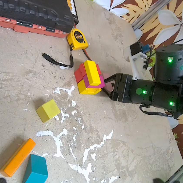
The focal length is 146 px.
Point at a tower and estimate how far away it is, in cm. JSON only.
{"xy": [89, 77], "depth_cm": 35.2}
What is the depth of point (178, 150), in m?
0.660
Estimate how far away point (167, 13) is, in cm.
75.5
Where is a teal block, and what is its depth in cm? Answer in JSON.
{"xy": [34, 174], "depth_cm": 23.0}
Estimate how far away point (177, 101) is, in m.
0.297
